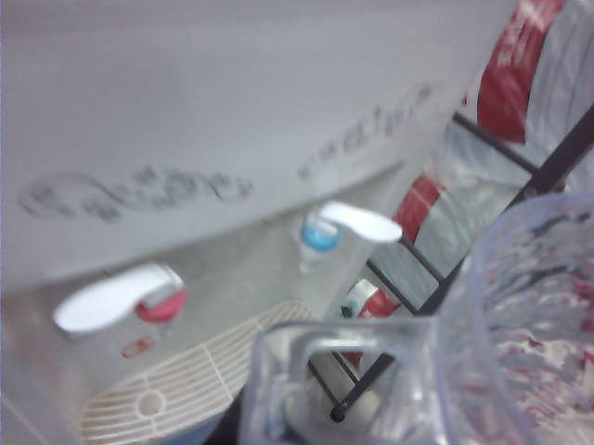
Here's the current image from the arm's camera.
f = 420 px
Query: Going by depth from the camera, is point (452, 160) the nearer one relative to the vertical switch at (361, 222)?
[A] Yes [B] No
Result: B
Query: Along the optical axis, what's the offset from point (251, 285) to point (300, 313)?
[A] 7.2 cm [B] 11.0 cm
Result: A
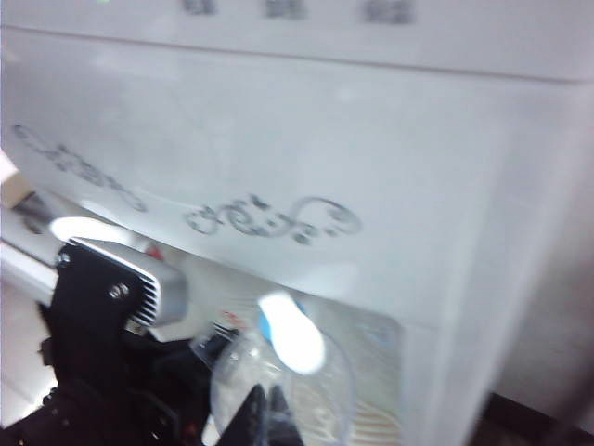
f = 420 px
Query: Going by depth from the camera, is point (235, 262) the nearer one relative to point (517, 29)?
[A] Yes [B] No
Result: B
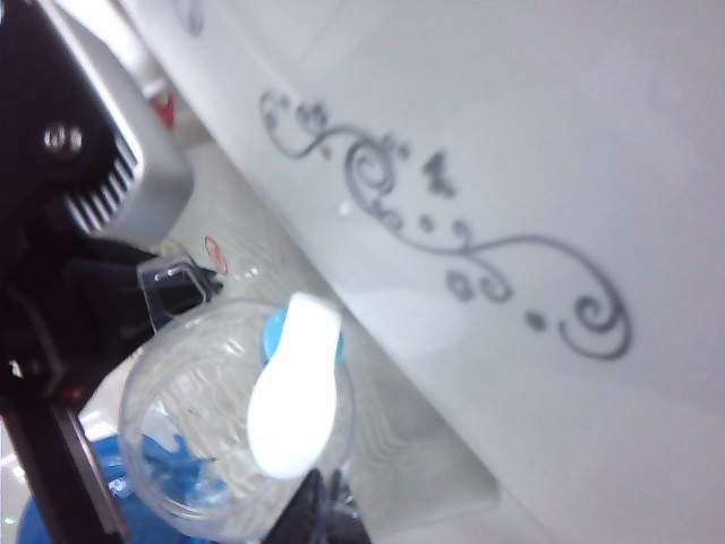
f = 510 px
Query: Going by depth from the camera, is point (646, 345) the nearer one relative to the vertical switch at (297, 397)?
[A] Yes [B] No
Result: A
